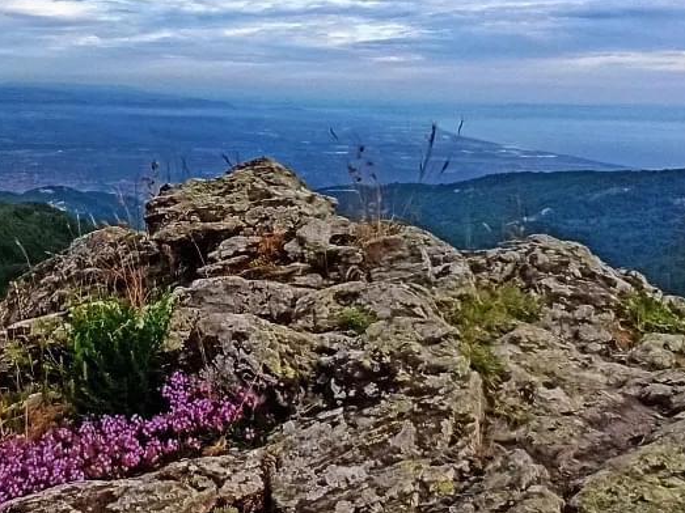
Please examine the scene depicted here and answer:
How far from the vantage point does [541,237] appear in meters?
8.50

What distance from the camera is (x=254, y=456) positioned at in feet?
15.7

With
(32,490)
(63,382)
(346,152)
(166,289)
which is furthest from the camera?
(346,152)

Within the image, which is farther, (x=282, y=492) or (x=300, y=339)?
(x=300, y=339)

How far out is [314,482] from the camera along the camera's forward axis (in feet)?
15.3

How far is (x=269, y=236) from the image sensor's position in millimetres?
8385

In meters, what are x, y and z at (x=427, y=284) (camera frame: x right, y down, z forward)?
(0.60, 0.20, 7.45)

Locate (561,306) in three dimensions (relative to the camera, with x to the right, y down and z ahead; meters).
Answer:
(1.58, 0.35, 7.65)

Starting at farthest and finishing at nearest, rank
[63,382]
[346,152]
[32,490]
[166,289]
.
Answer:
[346,152] → [166,289] → [63,382] → [32,490]

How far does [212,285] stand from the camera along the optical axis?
6884 mm

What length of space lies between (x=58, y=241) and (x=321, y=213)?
6275 millimetres

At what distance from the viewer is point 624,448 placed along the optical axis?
5.37m

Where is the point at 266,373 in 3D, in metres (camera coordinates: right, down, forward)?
(-0.44, 0.65, 5.32)

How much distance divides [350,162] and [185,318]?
332cm

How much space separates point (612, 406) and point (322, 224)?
3497 mm

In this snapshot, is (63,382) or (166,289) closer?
(63,382)

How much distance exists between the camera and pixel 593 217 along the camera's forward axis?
266ft

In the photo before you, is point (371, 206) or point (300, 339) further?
point (371, 206)

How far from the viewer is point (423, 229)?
9.14 metres

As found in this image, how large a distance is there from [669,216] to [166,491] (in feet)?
262

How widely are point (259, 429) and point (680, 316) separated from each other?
14.2 feet

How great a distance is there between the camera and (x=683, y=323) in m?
8.01

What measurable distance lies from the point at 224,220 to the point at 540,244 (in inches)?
111
